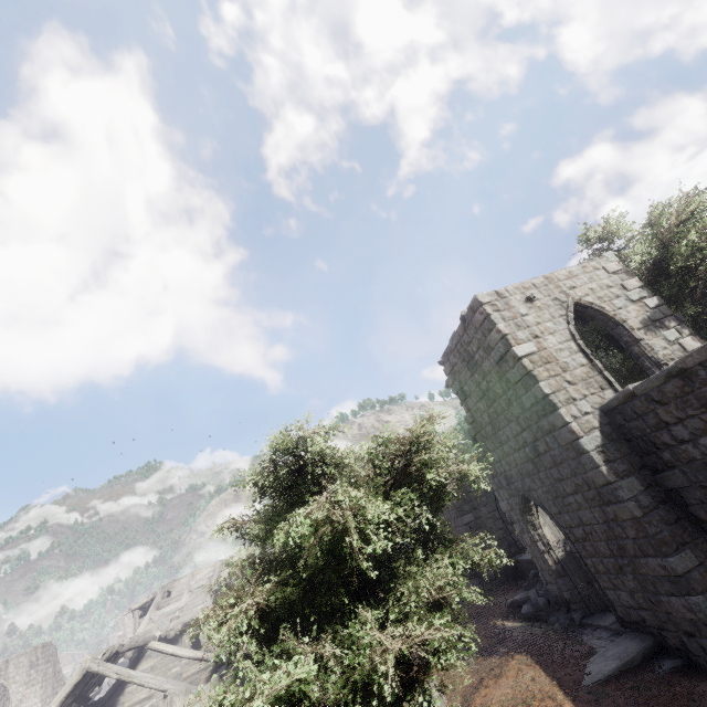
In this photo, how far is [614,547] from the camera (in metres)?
9.16

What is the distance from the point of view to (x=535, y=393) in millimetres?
10070

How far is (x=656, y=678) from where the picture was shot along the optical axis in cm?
782

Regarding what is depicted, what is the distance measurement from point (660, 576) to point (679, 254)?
9.70 meters

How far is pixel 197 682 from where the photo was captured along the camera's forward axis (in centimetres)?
1883

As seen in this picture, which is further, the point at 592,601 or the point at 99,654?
the point at 99,654

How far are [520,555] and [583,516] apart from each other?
8000 mm

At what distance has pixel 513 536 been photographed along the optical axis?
17.6m

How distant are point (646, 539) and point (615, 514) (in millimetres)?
712

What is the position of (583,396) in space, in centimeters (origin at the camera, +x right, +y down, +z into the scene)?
(638, 118, 979)

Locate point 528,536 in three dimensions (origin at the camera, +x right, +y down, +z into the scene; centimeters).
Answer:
(630, 658, 1273)

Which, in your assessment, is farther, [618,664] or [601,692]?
[618,664]

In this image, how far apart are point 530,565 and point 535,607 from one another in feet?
9.10

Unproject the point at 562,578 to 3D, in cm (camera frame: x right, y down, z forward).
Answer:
(697, 749, 1177)

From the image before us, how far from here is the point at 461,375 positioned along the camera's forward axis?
1366 centimetres

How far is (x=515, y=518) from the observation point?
13.2 meters

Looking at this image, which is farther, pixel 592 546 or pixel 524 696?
pixel 592 546

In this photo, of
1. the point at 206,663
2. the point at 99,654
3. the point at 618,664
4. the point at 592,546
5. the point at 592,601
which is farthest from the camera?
the point at 206,663

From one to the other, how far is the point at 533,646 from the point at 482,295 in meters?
10.4

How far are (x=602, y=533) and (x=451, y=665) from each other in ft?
21.0

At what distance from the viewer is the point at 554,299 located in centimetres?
1153

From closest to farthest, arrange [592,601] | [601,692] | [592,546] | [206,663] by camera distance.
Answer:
[601,692], [592,546], [592,601], [206,663]

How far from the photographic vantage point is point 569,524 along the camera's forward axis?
10500 millimetres
